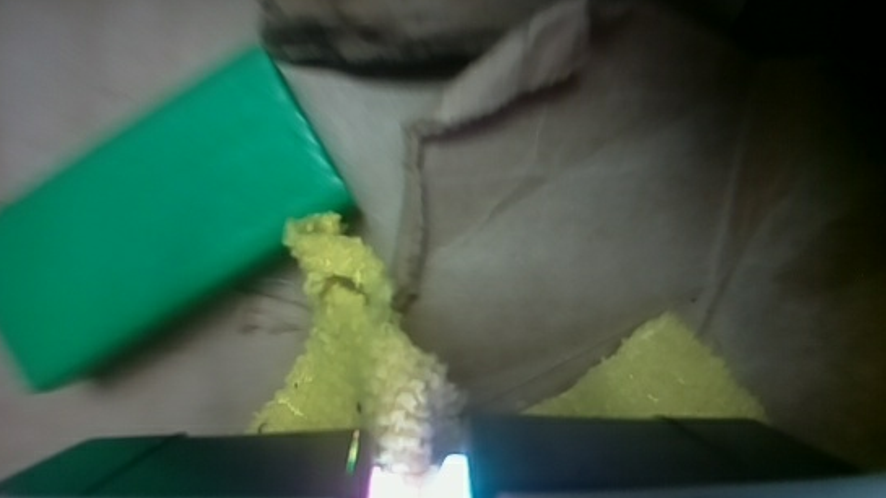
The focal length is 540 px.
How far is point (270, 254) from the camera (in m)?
0.084
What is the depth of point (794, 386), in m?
0.078
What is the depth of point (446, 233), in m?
0.088
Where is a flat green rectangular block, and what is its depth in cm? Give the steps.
Position in the image: (150, 259)
Opposite edges: (101, 144), (199, 302)
Span in the image = √((199 − 101)² + (302 − 144)²) = 186 px
True span ≈ 2.9 cm
Distance from the camera = focal length × true span ÷ span in the image = 540 × 2.9 ÷ 186 = 8.4 cm
